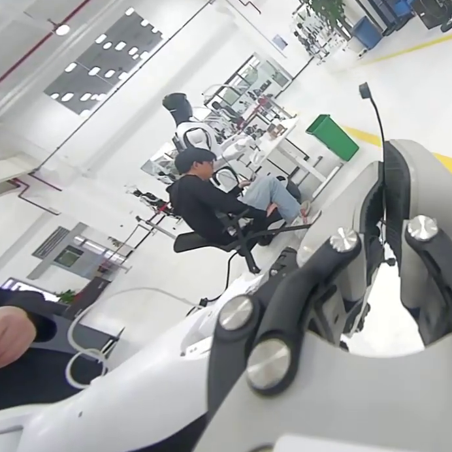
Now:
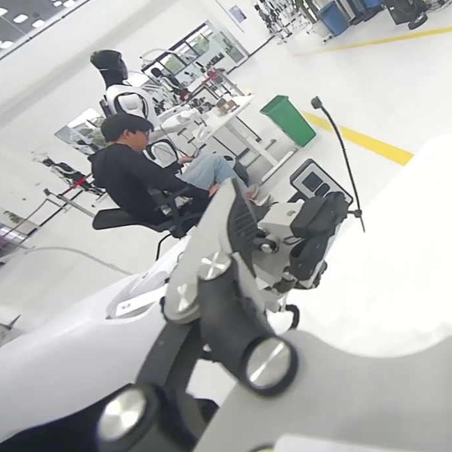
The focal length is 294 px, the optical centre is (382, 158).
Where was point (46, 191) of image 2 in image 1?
[137, 218]
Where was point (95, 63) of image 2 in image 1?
[166, 105]
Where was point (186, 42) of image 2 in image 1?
[238, 75]
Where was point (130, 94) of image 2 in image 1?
[195, 129]
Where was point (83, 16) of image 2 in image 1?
[155, 64]
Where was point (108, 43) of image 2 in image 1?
[176, 84]
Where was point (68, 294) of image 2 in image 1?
[159, 308]
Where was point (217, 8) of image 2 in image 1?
[262, 39]
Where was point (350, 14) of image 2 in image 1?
[382, 25]
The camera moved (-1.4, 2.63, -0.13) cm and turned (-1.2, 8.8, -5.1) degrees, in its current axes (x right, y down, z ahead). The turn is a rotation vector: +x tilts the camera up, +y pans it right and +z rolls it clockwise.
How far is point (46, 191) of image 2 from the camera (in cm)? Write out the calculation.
Match in image 1: (137, 218)
Lens distortion: small
Corrected for the turn = (137, 218) rotated by (1.2, -8.8, 5.1) degrees = (44, 193)
Shift in x = 44 - 46 = -2 px, too small to triangulate
Estimated depth ~ 463.9 cm
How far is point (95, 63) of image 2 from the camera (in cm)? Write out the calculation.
Match in image 1: (166, 105)
Lens distortion: small
Corrected for the turn = (166, 105) rotated by (1.2, -8.8, 5.1) degrees = (93, 67)
Shift in y = 67 - 63 = 4 px, too small to triangulate
Estimated depth ~ 204.9 cm
